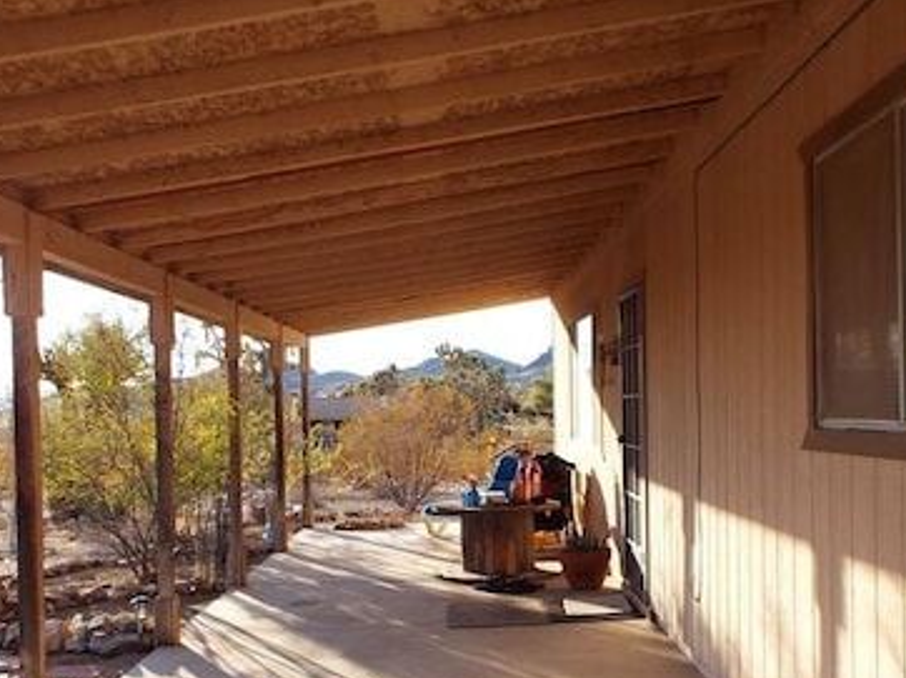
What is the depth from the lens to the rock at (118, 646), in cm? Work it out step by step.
Opposite edges: (88, 643), (143, 645)
Real size across the line of sight ~ 37.8 cm
Size in the image = sqrt((143 - 88)**2 + (645 - 643)**2) = 55 px
Focal length ~ 890 px
Depth = focal length * real size / size in the image = 890 * 37.8 / 55 = 611.7 cm
